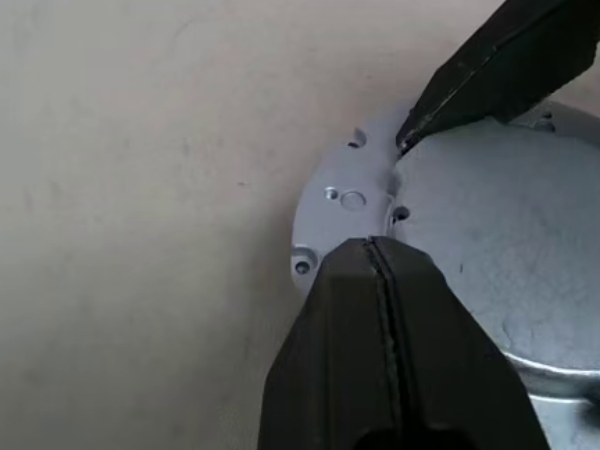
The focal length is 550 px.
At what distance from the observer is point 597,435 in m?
0.092

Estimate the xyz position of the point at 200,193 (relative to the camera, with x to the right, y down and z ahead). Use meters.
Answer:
(-0.029, -0.009, 0.158)

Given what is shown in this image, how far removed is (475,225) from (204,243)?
0.072 m

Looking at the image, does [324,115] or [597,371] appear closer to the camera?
[597,371]

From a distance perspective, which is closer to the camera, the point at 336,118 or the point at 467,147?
the point at 467,147

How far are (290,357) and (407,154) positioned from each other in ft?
0.228

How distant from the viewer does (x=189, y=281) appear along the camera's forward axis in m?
0.143

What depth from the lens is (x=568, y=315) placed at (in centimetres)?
10.1

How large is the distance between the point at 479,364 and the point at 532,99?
0.094 m

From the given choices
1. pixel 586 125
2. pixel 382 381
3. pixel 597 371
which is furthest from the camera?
pixel 586 125

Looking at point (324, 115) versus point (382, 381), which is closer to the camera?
point (382, 381)

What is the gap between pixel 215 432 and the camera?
123mm

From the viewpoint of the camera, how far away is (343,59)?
0.195 meters

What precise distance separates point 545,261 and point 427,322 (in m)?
0.052

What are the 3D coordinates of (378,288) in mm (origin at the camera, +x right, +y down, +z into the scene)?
(11, 9, 79)

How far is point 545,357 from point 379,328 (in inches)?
1.76

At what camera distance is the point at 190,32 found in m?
0.194

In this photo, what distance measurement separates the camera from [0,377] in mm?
125

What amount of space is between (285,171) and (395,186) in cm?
5.1

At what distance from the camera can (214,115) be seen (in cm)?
17.4

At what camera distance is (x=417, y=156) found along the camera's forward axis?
0.123m

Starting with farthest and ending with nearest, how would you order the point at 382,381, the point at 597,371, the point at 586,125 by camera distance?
the point at 586,125 → the point at 597,371 → the point at 382,381

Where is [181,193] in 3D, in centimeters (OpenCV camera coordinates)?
(-3.4, -0.9, 15.7)
